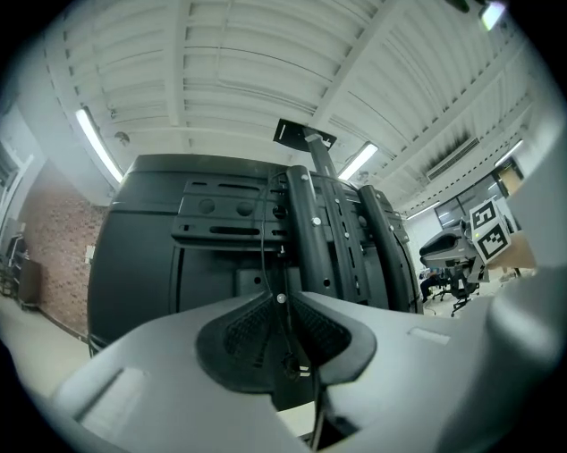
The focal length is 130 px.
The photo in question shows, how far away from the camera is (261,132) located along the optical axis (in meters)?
1.413

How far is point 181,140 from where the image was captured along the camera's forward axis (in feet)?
3.788

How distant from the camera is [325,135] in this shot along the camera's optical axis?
0.478 m

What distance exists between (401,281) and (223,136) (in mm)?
1943

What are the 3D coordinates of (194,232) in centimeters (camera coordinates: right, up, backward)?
(-13.7, -1.0, -18.6)

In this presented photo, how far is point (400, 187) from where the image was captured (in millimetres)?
2517

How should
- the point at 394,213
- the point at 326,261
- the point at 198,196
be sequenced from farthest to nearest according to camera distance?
1. the point at 394,213
2. the point at 198,196
3. the point at 326,261

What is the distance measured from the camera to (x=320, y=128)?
1.238 meters

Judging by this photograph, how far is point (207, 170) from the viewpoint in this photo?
346 millimetres

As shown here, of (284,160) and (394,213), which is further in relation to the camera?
(284,160)

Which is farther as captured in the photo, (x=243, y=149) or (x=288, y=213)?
(x=243, y=149)

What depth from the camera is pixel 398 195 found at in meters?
2.808

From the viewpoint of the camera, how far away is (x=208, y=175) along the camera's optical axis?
340mm

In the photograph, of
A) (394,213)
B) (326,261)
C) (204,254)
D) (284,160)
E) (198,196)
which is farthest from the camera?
(284,160)

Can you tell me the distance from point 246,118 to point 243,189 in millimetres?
1521

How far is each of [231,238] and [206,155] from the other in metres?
0.360

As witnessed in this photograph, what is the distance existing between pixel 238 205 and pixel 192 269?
157 millimetres

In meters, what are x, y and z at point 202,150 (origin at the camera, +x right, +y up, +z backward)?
(-1.071, 1.014, -1.493)

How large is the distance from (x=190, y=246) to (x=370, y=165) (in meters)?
2.684

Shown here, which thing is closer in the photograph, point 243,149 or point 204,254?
point 204,254

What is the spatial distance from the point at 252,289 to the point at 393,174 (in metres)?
2.785

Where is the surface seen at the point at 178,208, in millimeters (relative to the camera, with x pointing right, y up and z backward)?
(-246, 42, -267)

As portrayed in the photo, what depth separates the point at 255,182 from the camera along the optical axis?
1.227 feet
